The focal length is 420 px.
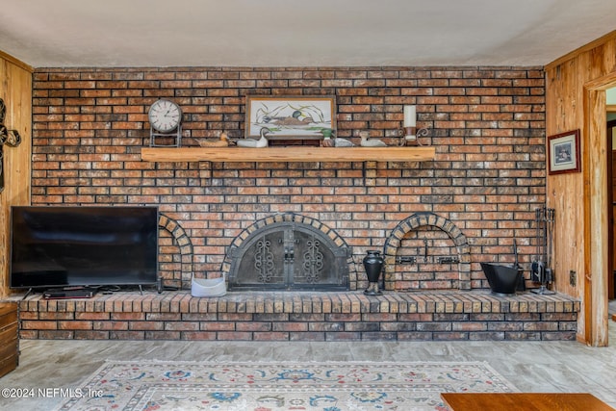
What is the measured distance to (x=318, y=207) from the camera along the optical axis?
12.3 ft

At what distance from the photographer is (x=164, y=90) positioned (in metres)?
3.76

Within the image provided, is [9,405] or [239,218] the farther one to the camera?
[239,218]

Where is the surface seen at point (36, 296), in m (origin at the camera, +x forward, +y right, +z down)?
(3.48, -2.26, 0.76)

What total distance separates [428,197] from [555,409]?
230cm

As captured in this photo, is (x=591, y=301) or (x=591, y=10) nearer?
(x=591, y=10)

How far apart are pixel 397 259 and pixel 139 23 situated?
9.01 ft

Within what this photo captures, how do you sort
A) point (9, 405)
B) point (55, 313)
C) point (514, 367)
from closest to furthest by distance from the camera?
point (9, 405)
point (514, 367)
point (55, 313)

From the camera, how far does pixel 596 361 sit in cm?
296

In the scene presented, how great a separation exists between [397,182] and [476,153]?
0.75 m

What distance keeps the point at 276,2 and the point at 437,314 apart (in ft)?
8.55

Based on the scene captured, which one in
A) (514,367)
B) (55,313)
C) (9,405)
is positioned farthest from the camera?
(55,313)

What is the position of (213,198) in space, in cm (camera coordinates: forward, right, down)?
(374, -85, -6)

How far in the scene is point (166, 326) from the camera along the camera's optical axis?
3.41 m

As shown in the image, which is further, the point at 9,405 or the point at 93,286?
the point at 93,286

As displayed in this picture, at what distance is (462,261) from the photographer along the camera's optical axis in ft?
12.1

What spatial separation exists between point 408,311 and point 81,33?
3.23 metres

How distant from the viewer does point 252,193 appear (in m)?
3.74

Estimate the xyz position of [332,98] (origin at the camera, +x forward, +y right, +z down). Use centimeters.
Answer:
(374, 22, -96)

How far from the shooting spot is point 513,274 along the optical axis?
11.2 ft

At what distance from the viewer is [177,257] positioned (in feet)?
12.3

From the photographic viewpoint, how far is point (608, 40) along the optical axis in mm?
3061

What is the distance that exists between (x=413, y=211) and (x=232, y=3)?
7.35 ft
